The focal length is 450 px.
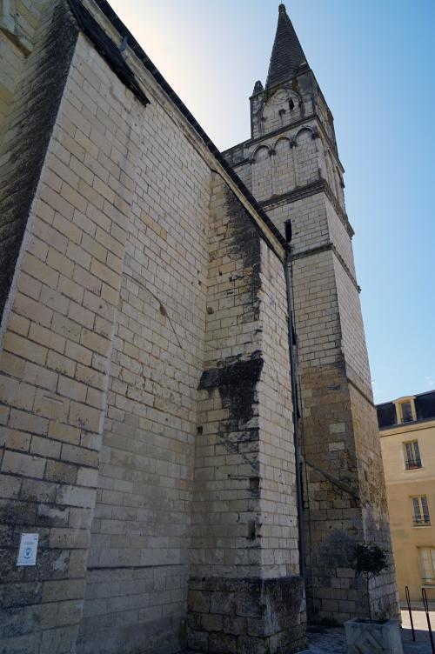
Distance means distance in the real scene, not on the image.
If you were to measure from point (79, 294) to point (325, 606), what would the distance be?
726 centimetres

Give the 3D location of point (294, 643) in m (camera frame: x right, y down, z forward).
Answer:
(0.99, 4.05, 5.79)

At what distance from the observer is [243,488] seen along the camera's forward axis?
5980mm

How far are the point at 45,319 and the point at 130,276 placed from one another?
260 cm

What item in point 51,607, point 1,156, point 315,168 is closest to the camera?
point 51,607

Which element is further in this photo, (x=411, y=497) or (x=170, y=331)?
(x=411, y=497)

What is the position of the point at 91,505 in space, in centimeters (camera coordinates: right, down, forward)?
(-98, 140, 354)

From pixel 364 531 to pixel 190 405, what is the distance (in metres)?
4.16

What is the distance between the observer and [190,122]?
8.30 meters

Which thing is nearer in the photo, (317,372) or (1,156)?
(1,156)

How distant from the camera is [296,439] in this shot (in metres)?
7.62

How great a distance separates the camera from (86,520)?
3.45 metres

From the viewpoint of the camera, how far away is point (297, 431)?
849 centimetres

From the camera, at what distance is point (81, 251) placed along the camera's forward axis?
4016 mm

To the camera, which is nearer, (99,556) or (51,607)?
(51,607)

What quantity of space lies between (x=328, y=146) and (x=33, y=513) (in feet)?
45.4

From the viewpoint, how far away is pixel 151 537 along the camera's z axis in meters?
5.42

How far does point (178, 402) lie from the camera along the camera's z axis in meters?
6.44

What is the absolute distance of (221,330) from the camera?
735cm

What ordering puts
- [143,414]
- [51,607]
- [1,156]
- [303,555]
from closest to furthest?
[51,607] → [1,156] → [143,414] → [303,555]

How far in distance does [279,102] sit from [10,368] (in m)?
14.0

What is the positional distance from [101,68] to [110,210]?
66.9 inches

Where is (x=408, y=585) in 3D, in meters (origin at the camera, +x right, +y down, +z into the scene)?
(6.37, 8.64, 15.09)
